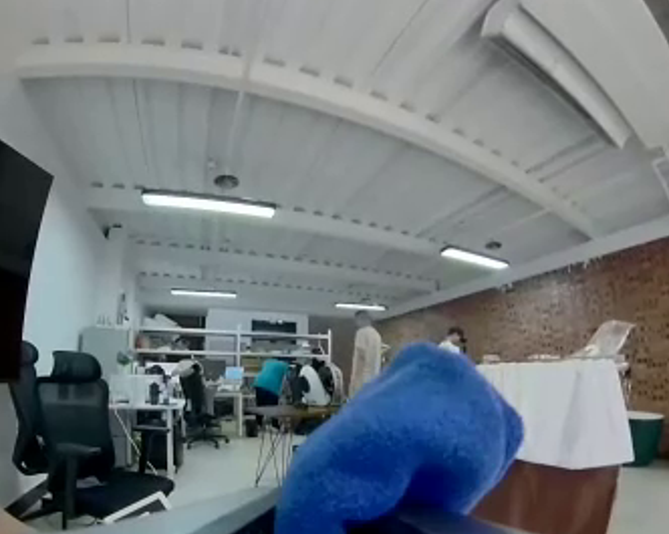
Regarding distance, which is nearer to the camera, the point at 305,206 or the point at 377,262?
the point at 305,206

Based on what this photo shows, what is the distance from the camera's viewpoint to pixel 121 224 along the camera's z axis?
135.70 inches

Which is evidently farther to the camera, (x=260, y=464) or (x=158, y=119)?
(x=260, y=464)

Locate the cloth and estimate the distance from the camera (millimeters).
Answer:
(363, 510), 62 millimeters

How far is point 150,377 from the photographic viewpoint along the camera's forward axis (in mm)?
2225

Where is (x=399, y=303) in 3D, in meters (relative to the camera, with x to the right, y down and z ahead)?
(1.256, 0.669, 5.749)

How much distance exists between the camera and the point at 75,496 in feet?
2.724

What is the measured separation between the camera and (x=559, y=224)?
3.476 meters

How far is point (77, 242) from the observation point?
8.406ft

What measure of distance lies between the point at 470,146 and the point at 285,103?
152.1cm

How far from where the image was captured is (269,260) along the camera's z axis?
4.563 m

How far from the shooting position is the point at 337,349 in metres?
4.923

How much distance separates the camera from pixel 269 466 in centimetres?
262.8

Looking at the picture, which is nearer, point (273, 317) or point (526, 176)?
point (526, 176)

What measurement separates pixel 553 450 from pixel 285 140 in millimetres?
2650

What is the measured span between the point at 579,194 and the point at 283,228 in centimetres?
352.6

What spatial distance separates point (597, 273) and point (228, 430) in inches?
223.88

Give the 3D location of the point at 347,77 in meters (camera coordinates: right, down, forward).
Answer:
(0.095, -1.286, 1.994)
